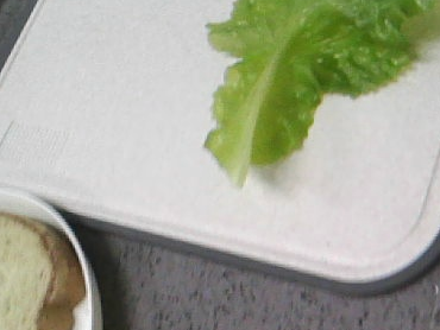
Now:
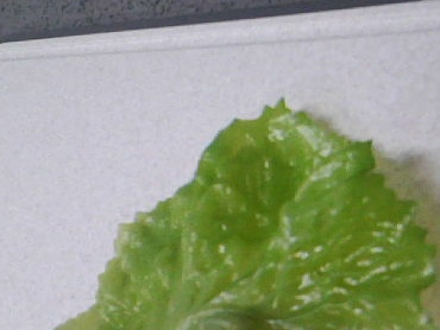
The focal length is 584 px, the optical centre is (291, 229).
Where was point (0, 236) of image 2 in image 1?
[139, 1]
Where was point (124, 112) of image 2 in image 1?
out of view
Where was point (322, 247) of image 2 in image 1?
out of view
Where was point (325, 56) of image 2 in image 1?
out of view
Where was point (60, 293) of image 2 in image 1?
[196, 26]
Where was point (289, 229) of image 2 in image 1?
out of view
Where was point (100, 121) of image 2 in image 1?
out of view
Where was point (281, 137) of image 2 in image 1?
out of view
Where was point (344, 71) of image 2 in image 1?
out of view
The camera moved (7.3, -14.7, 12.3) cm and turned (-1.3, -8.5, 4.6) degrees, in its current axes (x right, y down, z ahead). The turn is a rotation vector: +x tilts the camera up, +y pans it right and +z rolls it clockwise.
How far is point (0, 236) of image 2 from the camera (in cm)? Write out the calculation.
In image 1: (139, 1)
Lens distortion: small
Without the rotation = (139, 1) rotated by (1.3, 8.5, -4.6) degrees = (210, 2)
Disparity in y = 2 − 236 = -234 px
Pixels from centre = 2 − 229 = -227 px
Depth = (focal length × move down − pixels from centre × move ahead) / disparity = (584 × (-14.7) − (-227) × 12.3) / (-234) = (-8584.8 − (-2792.1)) / (-234) = -5792.7 / (-234) = 24.8 cm
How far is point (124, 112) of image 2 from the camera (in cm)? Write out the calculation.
In image 1: out of view, so can't triangulate
Depth by eye ≈ 23.4 cm
